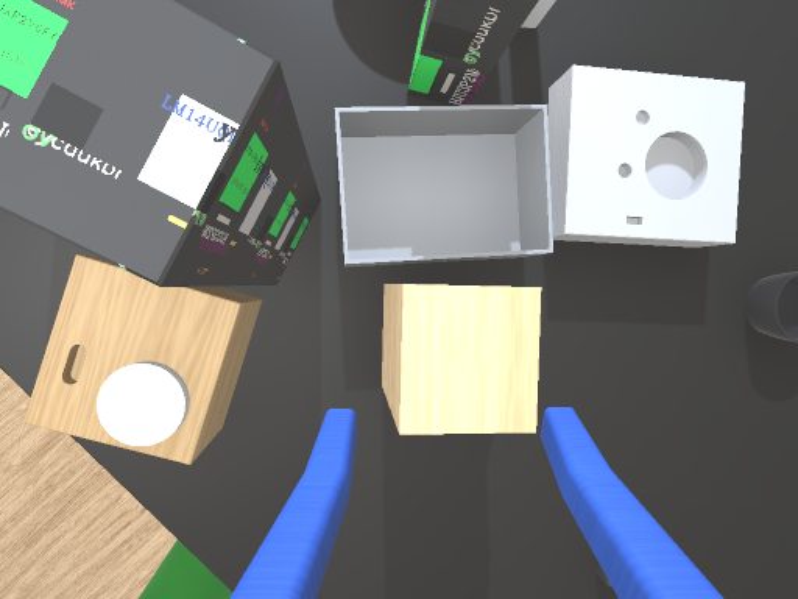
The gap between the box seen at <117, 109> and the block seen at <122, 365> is 0.011 m.
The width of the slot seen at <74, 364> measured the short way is 0.007 m.
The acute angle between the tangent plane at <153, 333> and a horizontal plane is 0°.
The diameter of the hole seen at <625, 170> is 0.008 m.
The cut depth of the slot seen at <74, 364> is 0.006 m.
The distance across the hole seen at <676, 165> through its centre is 0.039 m.
